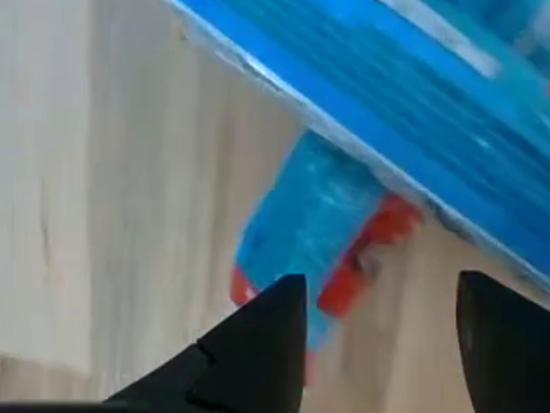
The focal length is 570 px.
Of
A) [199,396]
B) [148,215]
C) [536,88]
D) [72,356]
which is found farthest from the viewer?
[72,356]

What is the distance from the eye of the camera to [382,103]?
10.1 cm

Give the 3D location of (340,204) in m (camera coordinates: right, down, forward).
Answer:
(0.014, 0.000, 0.120)

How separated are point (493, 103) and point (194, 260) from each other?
0.092m

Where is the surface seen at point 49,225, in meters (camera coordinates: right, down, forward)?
(-0.063, 0.005, 0.166)

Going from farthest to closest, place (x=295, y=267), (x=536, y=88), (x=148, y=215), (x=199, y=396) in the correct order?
(x=148, y=215)
(x=295, y=267)
(x=536, y=88)
(x=199, y=396)

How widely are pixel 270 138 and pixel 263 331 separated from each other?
70mm

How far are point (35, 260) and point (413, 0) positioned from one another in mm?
129

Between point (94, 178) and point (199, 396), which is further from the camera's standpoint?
point (94, 178)

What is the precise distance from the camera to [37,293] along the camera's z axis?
175 mm

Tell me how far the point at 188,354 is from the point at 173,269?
8.8 centimetres

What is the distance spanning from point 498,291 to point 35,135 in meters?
0.126

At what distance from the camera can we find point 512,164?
3.82 inches

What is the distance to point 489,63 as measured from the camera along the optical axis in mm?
96

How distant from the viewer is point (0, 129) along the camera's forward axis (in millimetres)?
161

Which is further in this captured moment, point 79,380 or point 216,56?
point 79,380

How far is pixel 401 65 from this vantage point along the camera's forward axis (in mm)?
99

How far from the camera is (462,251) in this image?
0.135 metres

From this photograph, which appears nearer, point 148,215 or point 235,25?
point 235,25

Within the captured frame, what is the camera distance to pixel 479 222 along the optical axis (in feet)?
0.329

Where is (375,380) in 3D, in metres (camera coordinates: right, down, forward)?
(0.028, 0.048, 0.153)

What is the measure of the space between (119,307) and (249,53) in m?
0.094

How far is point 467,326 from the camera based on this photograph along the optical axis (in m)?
0.095
